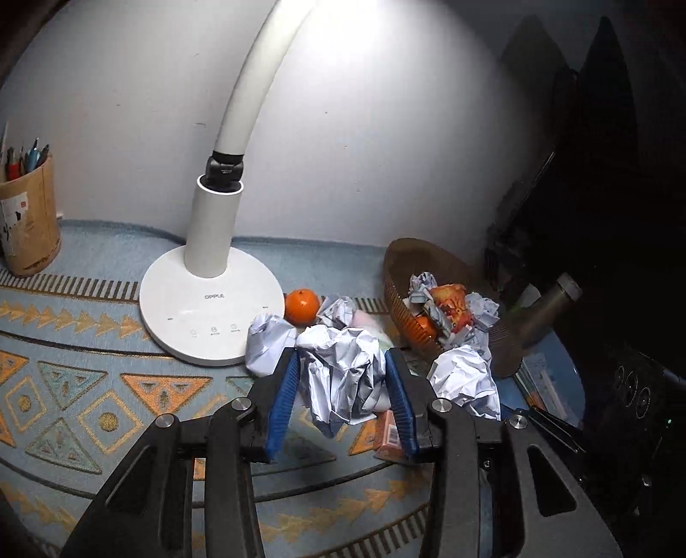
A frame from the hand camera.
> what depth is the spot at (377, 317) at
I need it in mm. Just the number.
359
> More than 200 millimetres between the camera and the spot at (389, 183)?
yes
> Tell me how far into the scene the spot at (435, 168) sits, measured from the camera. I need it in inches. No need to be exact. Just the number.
14
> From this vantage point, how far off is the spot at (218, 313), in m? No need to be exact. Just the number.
0.23
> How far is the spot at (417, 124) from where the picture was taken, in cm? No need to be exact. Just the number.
28
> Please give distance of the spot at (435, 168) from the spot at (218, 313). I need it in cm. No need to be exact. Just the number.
34
